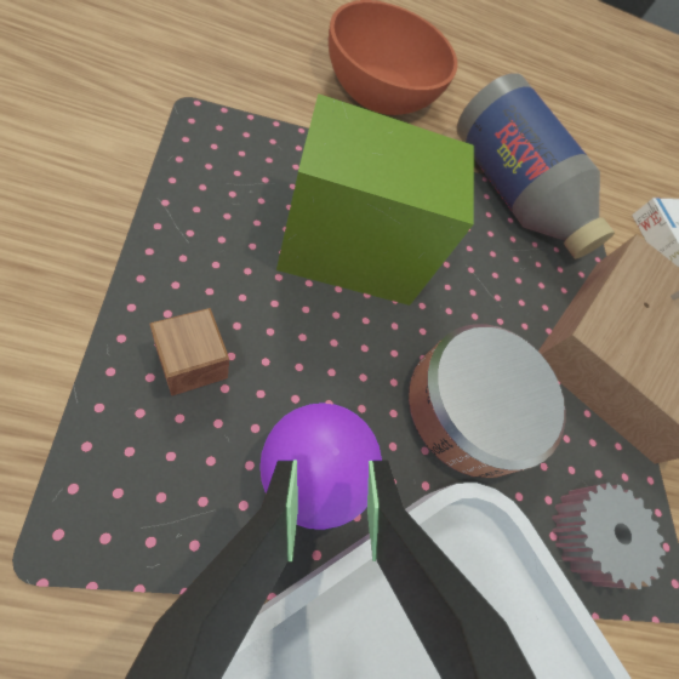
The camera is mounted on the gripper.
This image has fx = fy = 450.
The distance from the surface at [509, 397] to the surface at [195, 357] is 17 centimeters.
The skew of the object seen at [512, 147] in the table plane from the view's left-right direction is 63 deg.
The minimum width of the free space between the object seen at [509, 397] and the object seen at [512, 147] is 10 centimeters.
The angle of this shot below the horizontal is 61 deg.
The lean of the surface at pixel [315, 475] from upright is 65 deg.
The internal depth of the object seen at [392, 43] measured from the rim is 4 centimeters.
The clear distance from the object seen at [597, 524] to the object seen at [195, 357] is 20 centimeters.
